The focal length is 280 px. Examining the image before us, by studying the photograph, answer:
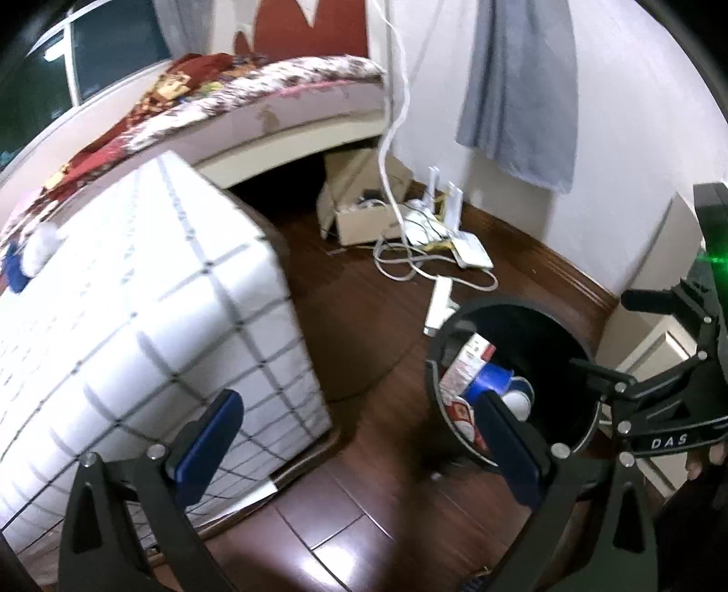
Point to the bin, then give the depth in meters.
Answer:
[514, 302], 0.341 meters

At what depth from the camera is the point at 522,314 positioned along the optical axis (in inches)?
13.69

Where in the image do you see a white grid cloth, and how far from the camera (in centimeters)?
(136, 296), 11.2 centimeters

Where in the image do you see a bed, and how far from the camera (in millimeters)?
[272,86], 528 millimeters

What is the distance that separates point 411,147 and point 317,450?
3.172 ft

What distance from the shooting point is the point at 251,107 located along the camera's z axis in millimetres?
515

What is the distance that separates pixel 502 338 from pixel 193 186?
0.442m

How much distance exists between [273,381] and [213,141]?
2.039 feet

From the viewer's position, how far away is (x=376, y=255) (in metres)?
0.785

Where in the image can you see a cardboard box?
(364, 213)

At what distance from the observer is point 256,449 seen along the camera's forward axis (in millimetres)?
234

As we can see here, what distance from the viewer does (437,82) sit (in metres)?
0.612

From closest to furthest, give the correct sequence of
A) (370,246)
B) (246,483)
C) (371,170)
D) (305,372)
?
(305,372)
(246,483)
(370,246)
(371,170)

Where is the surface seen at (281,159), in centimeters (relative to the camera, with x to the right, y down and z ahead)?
(-20.7, -42.3, 67.8)

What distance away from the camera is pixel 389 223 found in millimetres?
786

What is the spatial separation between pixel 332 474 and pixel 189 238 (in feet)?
1.450

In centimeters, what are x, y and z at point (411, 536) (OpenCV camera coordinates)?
(9.2, 37.4, 34.4)

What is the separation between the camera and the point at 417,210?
0.886 meters

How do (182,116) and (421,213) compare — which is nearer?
(182,116)

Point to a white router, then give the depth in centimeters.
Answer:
(473, 251), 72.8 centimeters

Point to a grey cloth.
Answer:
[514, 91]

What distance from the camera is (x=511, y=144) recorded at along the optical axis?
44.3 centimetres

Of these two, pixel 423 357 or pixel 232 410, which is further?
pixel 423 357
